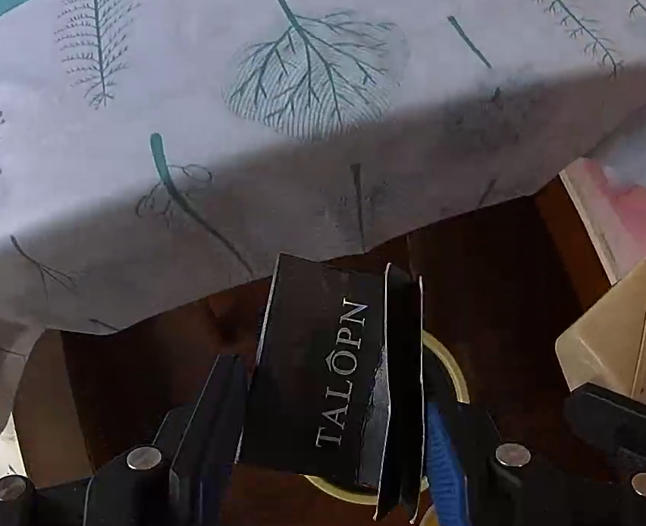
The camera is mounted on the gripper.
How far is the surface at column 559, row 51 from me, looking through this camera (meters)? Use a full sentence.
In this image, the depth of the surface at column 559, row 51 is roughly 0.220 meters.

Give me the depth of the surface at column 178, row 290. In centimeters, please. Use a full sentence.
Seen from the camera, the surface at column 178, row 290 lies at a depth of 31.0 centimeters.

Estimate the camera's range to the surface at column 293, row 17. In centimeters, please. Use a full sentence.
The surface at column 293, row 17 appears at a camera distance of 23.2 centimeters.

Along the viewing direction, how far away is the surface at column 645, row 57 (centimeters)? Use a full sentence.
Relative to the camera, the surface at column 645, row 57 sits at a depth of 22.0 centimeters.

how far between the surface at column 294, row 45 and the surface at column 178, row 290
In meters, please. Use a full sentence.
The actual distance between the surface at column 294, row 45 and the surface at column 178, row 290 is close to 0.179 meters.

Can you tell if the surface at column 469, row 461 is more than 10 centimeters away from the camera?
no

